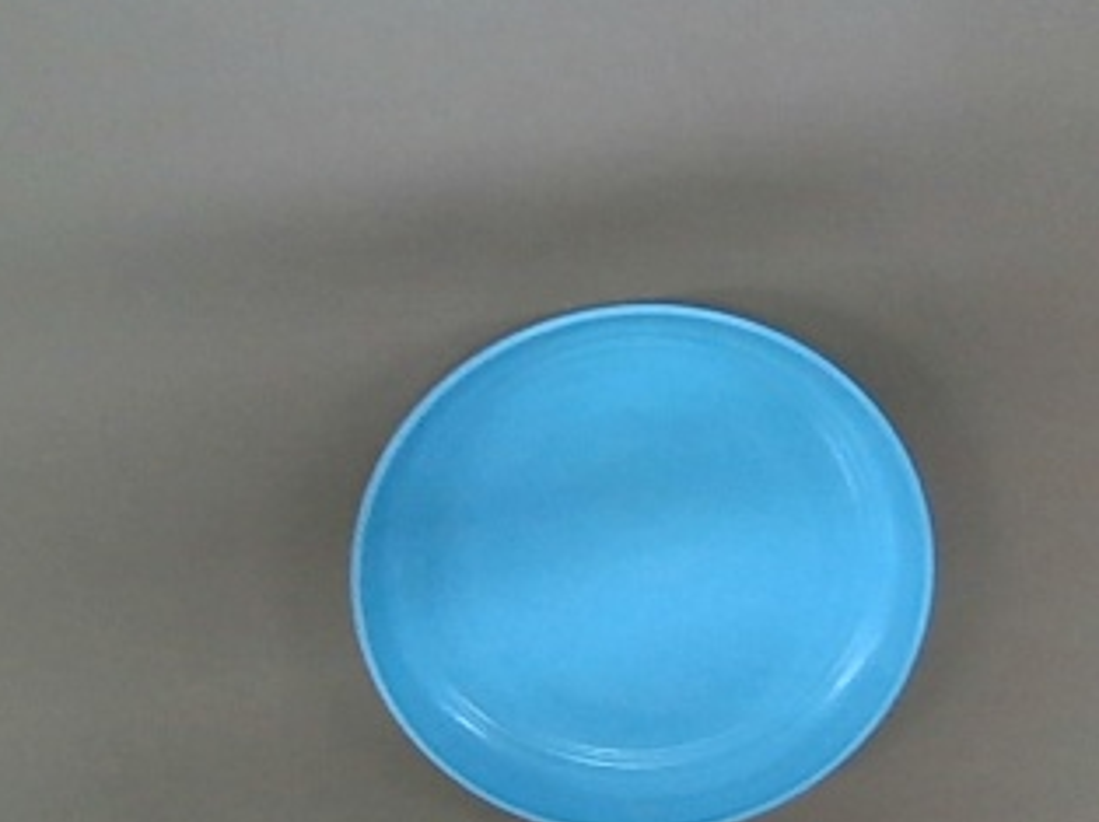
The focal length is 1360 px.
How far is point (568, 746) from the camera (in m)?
0.496
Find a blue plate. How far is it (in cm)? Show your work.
Location: (642, 557)
Endpoints: (355, 571), (932, 571)
Size in pixels = 932 - 355 = 577 px
True size: about 19.8 cm
Distance from the camera = focal length * true size / size in pixels = 1360 * 19.8 / 577 = 46.7 cm
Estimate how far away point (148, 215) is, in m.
0.442
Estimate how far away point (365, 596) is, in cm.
46.0
